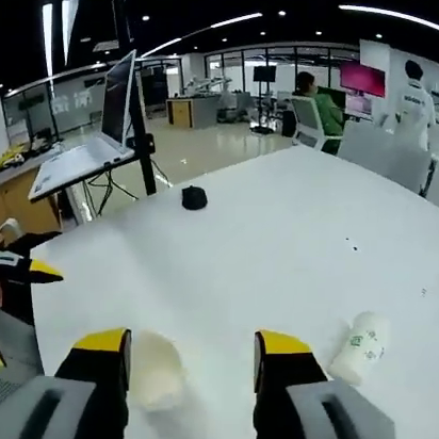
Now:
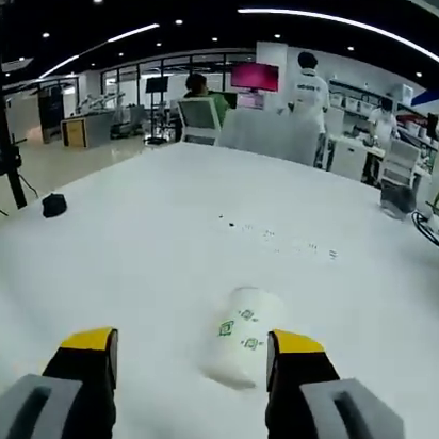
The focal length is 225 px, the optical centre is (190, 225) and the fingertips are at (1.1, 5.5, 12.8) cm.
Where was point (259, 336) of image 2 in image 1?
[375, 350]
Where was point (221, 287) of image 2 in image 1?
[347, 306]
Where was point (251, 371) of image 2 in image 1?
[366, 376]
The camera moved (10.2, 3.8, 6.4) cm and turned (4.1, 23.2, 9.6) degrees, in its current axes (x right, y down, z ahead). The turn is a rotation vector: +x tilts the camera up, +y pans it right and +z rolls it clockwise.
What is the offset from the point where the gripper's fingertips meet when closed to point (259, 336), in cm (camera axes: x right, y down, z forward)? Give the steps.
In image 1: (375, 350)
Lens distortion: too large to triangulate
Estimated depth ~ 18.8 cm
Right of the camera ~ 6.5 cm
Down from the camera ~ 10.6 cm
From the fingertips = (right, down, depth) - fingertips = (6.5, 10.6, 18.8) - (1.1, 5.5, 12.8) = (5.4, 5.1, 6.0) cm
Between the fingers? no
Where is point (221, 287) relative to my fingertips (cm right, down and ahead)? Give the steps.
In image 1: (347, 306)
Lens distortion: too large to triangulate
Estimated depth ~ 29.4 cm
Right of the camera ~ 4.1 cm
Down from the camera ~ 8.4 cm
From the fingertips = (right, down, depth) - fingertips = (4.1, 8.4, 29.4) - (1.1, 5.5, 12.8) = (3.0, 2.9, 16.6) cm
Between the fingers? no
